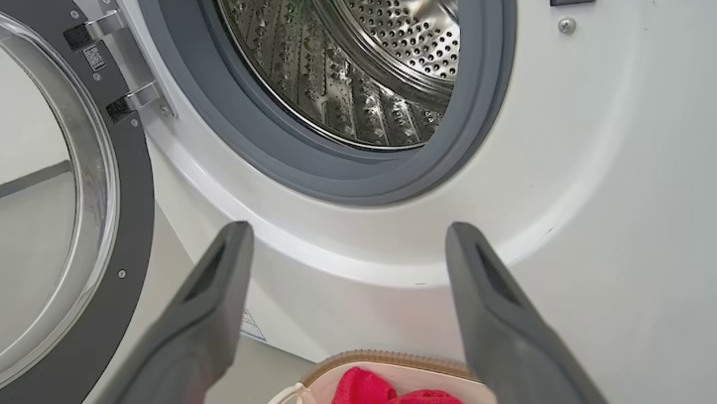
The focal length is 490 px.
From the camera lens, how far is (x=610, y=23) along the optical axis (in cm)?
24.8

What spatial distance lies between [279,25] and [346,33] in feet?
0.349

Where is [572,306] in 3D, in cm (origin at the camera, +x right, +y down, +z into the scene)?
(15.1, 7.3, 35.8)

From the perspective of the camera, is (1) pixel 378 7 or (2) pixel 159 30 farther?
(1) pixel 378 7

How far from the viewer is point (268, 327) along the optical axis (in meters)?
0.667

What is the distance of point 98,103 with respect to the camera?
1.410 feet

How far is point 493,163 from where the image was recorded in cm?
34.5

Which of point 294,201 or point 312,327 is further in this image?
point 312,327

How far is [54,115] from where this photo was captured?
0.406 m

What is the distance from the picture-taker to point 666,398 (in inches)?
14.53

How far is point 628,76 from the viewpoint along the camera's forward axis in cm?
25.4

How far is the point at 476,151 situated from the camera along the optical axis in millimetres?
349

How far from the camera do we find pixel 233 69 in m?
0.491

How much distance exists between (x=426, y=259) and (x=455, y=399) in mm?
132

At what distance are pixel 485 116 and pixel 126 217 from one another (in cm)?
34.8

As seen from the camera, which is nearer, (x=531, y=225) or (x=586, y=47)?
(x=586, y=47)

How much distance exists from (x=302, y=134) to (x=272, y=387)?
0.371m

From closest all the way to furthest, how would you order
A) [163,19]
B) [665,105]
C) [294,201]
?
[665,105], [163,19], [294,201]

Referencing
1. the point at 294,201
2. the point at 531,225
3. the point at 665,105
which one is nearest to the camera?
the point at 665,105

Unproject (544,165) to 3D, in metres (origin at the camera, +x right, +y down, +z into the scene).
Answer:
(0.121, -0.024, 0.322)

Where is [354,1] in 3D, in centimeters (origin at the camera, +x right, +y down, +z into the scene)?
(-0.7, -28.3, 66.0)

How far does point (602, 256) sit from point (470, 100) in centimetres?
13.0

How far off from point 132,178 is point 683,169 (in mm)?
449
